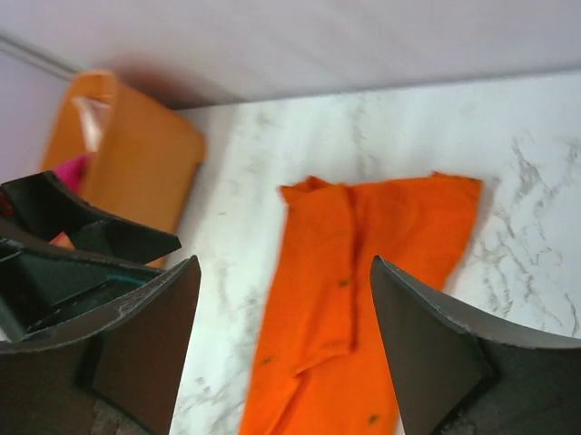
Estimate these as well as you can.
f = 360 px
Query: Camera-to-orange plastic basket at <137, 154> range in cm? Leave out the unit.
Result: 48.2
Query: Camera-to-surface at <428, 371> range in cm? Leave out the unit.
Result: 8.9
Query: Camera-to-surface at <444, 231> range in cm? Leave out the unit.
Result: 28.9
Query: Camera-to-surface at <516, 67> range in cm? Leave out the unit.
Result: 28.2
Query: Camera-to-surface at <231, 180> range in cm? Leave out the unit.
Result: 51.8
